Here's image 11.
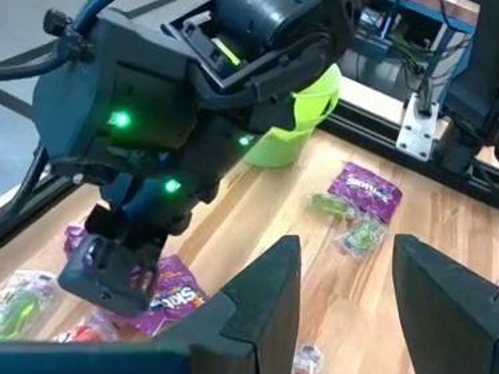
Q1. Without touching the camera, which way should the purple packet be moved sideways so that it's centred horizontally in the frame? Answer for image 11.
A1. left

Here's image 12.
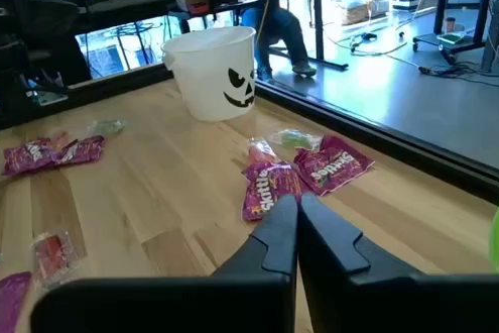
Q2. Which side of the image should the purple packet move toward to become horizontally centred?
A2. left

